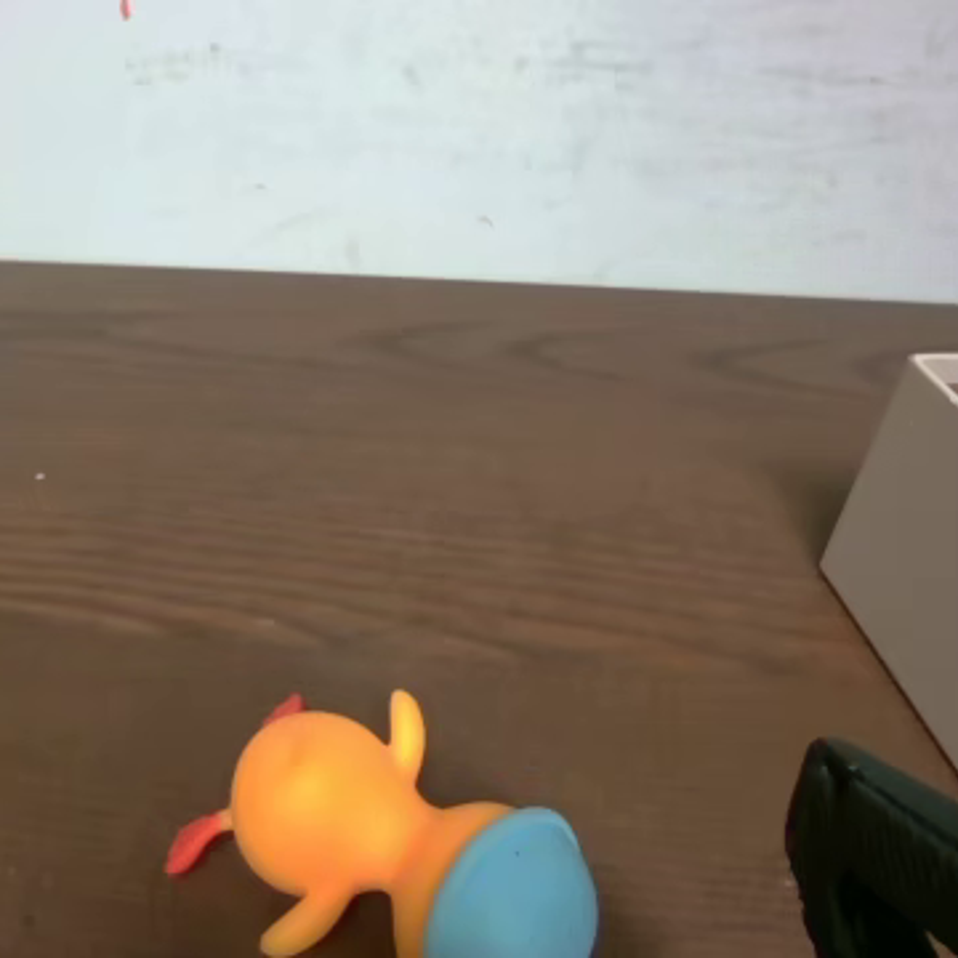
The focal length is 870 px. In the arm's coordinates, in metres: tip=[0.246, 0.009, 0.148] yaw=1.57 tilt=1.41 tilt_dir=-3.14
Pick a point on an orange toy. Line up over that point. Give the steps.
Orange toy: pixel (339, 828)
Spot straight below the gripper: below the picture
Offset right in the picture ≈ -0.004 m
Offset up in the picture ≈ 0.070 m
Picture right, in the arm's axes = (cos(yaw), sin(yaw)) = (cos(1.57), sin(1.57)) = (0.001, 1.000)
Picture up, in the arm's axes = (-sin(yaw), cos(yaw)) = (-1.000, 0.001)
Move = offset right × picture right + offset up × picture up = -0.004 × (0.001, 1.000) + 0.070 × (-1.000, 0.001) = (-0.070, -0.004) m
Target = tip + move = (0.246, 0.009) + (-0.070, -0.004) = (0.176, 0.005) m
Distance to move = √((-0.070)² + (-0.004)²) = 0.070 m
Lined up before the move (within 0.02 m)? 0.070 ≥ 0.02, so no
